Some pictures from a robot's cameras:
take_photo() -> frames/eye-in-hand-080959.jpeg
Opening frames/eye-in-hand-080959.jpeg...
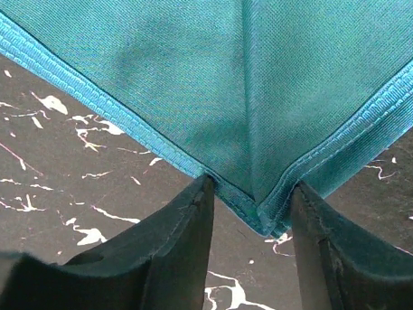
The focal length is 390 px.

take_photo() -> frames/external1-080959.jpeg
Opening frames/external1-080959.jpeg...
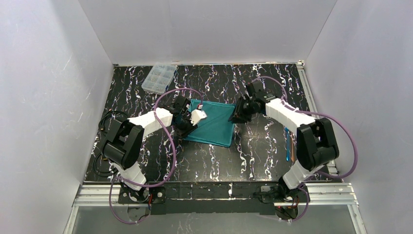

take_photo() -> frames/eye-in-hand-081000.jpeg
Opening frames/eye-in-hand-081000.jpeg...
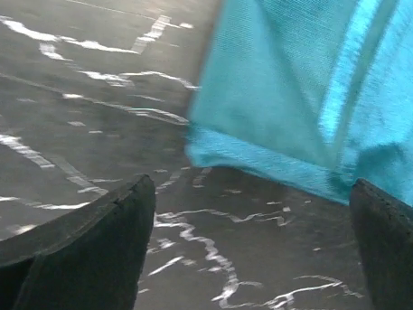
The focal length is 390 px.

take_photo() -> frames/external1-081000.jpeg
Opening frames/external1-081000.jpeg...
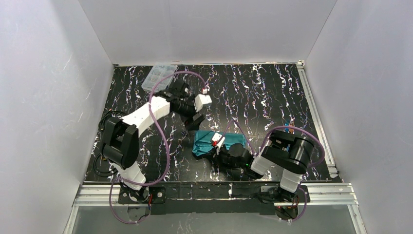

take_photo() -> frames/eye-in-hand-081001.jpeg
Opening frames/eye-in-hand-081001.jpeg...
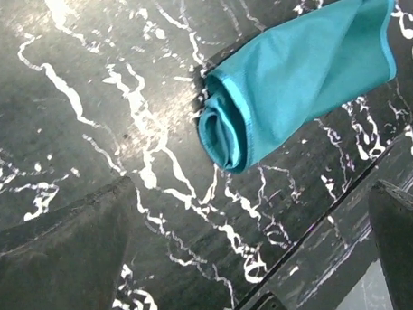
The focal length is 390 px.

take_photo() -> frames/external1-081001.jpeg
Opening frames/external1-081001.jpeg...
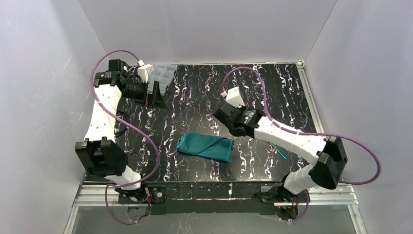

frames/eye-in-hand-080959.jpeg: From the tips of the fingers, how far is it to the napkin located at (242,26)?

2.4 in

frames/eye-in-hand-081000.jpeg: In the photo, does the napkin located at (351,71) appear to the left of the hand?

no

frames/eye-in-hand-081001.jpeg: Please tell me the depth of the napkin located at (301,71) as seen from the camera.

15.9 in

